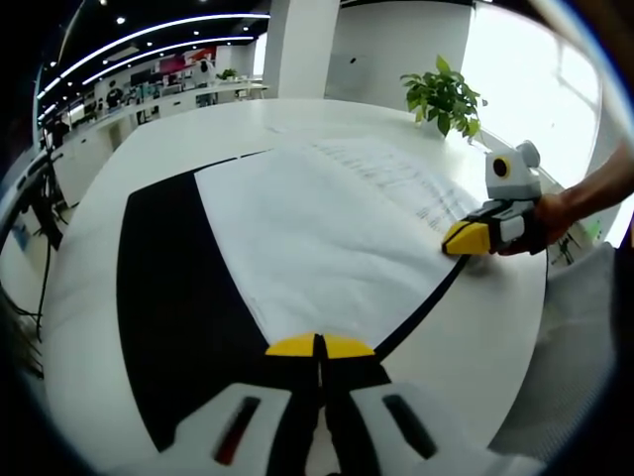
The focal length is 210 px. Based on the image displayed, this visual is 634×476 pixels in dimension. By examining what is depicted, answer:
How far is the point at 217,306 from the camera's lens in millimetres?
126

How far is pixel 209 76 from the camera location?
8.880 feet

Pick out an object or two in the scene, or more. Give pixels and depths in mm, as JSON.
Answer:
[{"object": "green plant", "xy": [443, 94], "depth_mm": 585}]

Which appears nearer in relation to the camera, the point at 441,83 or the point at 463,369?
the point at 463,369

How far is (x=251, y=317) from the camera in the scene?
12.5cm

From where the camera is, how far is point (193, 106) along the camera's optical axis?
151.4cm

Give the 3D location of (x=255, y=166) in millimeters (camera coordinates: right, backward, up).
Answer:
(-90, -270, 100)

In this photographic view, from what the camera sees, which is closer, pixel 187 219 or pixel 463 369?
pixel 463 369

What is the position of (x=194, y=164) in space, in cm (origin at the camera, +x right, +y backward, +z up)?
(-19.8, -27.3, 11.7)

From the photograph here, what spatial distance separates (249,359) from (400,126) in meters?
0.86

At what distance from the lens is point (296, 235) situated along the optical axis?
0.597 ft

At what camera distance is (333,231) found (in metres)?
0.19

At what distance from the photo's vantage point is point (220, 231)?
0.577ft

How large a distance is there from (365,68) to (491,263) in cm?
328.5

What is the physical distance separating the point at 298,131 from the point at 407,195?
0.30 metres

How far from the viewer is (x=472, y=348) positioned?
11.8cm

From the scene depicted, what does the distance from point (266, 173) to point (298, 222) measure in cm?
10.7

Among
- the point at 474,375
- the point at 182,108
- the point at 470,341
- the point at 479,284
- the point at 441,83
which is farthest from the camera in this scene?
the point at 182,108
